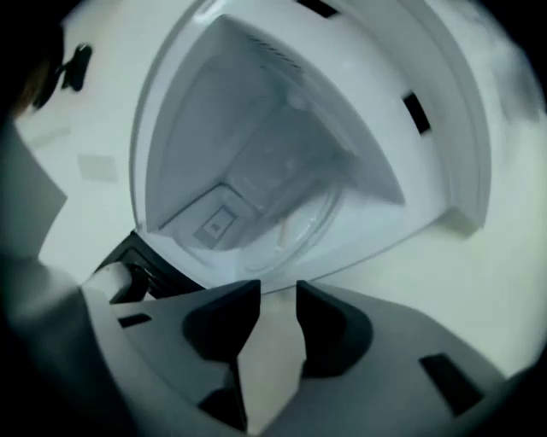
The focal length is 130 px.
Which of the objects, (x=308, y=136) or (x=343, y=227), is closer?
(x=343, y=227)

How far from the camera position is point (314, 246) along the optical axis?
0.125 m

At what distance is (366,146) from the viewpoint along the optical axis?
65mm

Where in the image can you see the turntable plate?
(295, 230)

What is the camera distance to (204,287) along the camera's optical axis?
203 mm

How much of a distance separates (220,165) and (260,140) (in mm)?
118

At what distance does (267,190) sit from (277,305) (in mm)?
304

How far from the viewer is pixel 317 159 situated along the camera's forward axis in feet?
0.972

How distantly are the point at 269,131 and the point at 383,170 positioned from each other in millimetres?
291

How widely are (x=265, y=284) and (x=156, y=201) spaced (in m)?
0.194

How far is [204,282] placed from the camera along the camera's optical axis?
0.666ft

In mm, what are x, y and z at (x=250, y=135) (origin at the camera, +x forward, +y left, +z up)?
(277, 63, 200)

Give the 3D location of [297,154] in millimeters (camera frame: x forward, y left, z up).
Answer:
(308, -52, 164)

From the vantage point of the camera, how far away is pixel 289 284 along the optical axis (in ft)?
0.478

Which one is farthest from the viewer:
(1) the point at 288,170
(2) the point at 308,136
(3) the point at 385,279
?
(1) the point at 288,170

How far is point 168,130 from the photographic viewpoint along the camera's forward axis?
3.86 inches

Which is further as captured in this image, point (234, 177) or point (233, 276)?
point (234, 177)

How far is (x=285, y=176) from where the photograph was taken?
1.140ft
